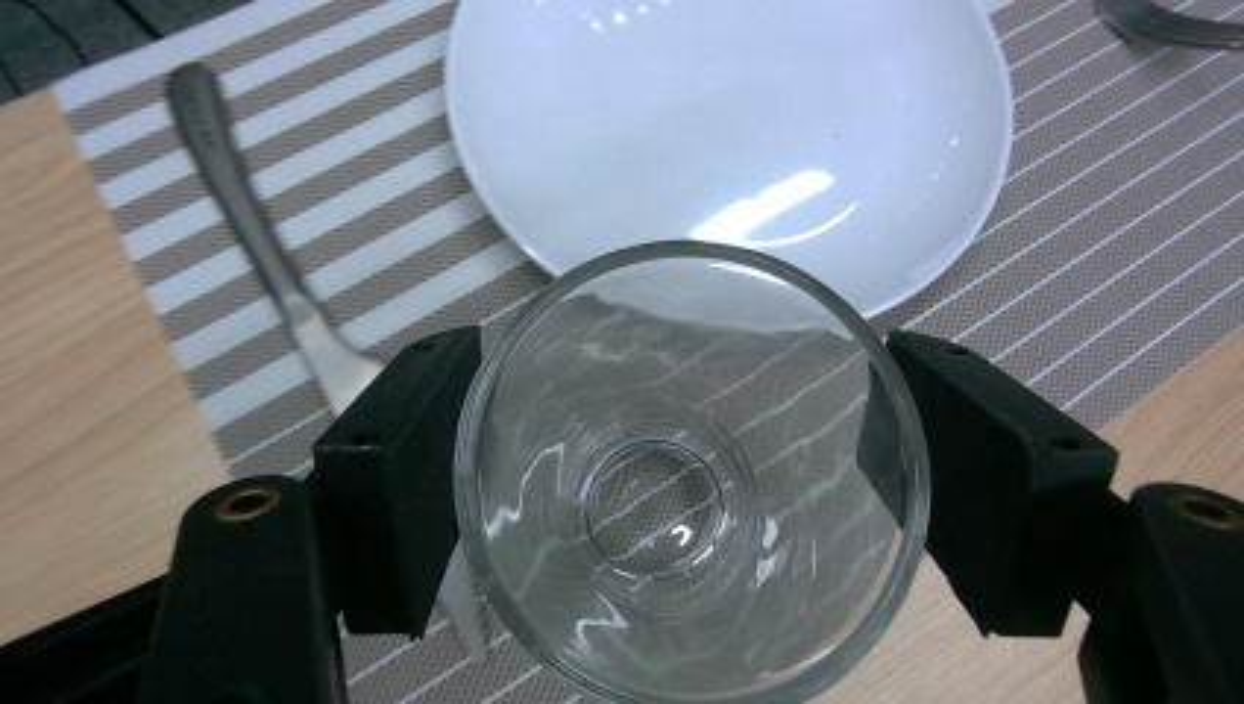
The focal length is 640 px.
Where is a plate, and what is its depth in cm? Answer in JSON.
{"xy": [784, 127], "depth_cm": 23.2}
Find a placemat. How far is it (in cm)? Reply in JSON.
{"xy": [1089, 294], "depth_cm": 22.5}
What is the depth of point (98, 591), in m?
0.189
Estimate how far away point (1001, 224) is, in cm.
23.0
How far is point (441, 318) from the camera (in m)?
0.213
